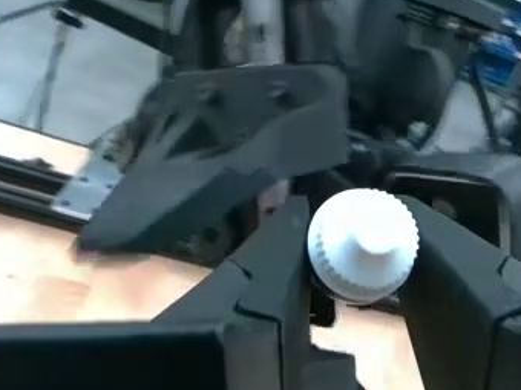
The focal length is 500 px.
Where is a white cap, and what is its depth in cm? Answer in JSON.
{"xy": [363, 237], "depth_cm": 8.3}
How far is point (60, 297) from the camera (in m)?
0.42
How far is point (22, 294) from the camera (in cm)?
41.1
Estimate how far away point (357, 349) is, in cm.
49.7
